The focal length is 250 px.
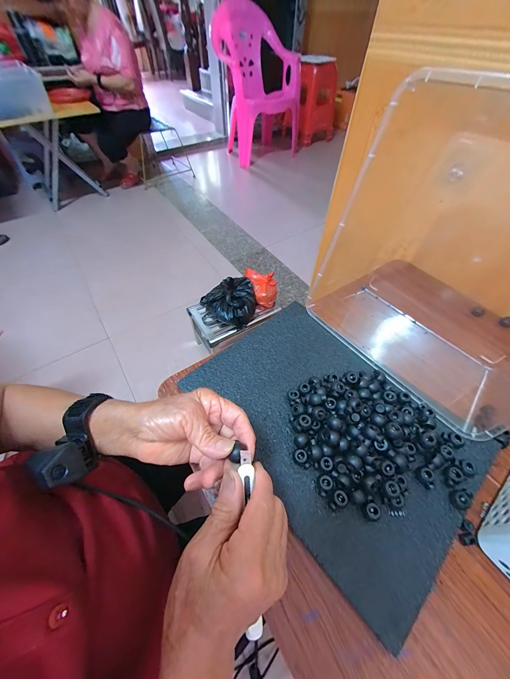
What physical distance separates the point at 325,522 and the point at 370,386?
167mm

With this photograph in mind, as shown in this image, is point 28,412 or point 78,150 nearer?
point 28,412

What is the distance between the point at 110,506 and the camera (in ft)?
0.92

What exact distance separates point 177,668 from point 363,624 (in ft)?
0.56

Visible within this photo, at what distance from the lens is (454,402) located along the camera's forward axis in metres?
0.41

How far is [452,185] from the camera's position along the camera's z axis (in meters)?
0.43

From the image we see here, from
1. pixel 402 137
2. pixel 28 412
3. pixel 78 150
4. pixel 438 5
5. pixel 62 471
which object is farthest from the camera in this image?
pixel 78 150

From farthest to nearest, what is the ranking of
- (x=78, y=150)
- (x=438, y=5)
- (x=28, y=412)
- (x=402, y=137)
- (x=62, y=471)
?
(x=78, y=150) → (x=402, y=137) → (x=438, y=5) → (x=28, y=412) → (x=62, y=471)

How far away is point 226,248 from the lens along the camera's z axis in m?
1.47

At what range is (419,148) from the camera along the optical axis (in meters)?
0.47

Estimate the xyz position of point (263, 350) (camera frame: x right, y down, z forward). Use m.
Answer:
(0.014, 0.017, 0.390)

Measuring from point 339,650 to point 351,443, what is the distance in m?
0.17

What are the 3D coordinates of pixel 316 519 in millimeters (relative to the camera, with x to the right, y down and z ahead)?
(64, 189, 261)

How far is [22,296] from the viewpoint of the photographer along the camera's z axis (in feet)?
4.44

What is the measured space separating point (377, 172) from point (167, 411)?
2.018ft

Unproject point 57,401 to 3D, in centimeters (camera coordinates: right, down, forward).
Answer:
(-21.7, 6.8, 27.5)

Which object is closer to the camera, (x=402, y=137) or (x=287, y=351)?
(x=287, y=351)

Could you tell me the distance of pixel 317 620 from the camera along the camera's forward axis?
0.23m

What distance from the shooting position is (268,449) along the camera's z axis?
303mm

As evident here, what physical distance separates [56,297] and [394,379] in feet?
5.59

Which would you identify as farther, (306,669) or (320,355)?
(320,355)

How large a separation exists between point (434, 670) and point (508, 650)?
0.07m

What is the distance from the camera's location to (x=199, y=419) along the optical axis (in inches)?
9.22
